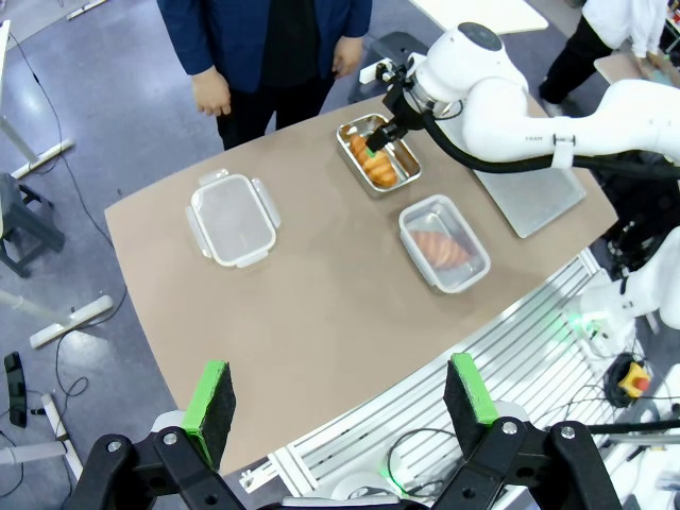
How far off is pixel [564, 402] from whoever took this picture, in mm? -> 853 mm
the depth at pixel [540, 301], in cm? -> 93.5 cm
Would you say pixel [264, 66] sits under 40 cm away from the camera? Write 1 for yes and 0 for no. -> 0
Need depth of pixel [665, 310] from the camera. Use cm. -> 61.0 cm
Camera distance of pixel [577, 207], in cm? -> 89.4 cm
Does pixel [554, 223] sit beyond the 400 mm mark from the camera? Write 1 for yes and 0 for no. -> 1
